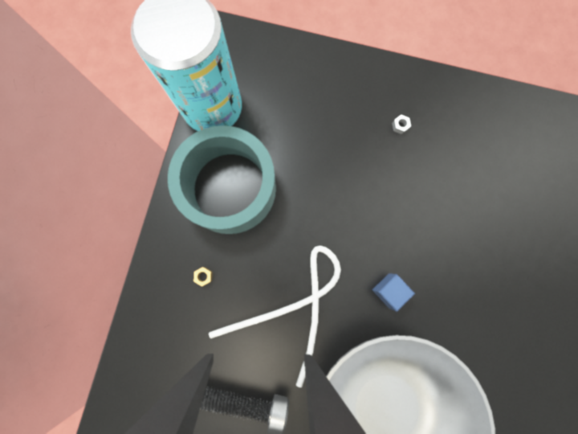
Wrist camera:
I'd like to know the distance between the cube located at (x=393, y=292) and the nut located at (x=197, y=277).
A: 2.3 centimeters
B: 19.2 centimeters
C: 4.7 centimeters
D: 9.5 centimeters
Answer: B
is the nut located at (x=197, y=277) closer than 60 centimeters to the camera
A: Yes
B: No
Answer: A
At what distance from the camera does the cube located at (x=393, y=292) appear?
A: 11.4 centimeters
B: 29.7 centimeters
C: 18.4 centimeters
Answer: B
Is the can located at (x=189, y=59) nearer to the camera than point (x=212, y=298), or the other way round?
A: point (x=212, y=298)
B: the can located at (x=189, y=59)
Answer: B
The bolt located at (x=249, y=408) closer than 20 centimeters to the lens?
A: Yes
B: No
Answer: B
